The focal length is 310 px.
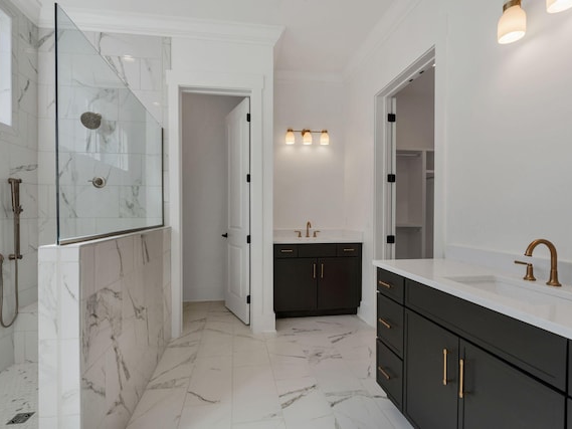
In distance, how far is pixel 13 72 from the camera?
2306 mm

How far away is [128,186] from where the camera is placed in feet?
6.85

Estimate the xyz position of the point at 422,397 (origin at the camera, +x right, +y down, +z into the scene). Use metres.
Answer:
(0.62, 0.84, 1.43)

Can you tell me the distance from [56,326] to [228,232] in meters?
2.26

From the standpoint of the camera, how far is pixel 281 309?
3164 millimetres

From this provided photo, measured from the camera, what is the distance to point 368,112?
10.2ft

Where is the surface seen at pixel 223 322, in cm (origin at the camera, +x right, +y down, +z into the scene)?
(-65, 111, 316)

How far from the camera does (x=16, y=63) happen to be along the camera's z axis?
2.34 m

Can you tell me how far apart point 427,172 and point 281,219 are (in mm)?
1946

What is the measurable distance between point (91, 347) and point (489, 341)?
1548 millimetres

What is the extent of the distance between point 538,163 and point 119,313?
2.15m

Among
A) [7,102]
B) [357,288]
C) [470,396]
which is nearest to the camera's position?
[470,396]

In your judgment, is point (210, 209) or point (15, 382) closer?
point (15, 382)

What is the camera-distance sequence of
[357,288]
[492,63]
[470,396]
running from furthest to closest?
[357,288] → [492,63] → [470,396]

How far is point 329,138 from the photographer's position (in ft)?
12.3

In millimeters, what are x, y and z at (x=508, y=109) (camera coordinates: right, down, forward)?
(1100, -524, 1565)

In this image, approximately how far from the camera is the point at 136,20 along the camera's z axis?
265 cm

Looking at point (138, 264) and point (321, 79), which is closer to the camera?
point (138, 264)

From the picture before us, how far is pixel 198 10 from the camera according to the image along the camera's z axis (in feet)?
8.43

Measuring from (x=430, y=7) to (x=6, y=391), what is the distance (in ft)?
12.1

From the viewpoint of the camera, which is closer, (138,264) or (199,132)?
(138,264)

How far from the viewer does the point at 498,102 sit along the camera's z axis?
1.62 m

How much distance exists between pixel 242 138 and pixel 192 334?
193 cm
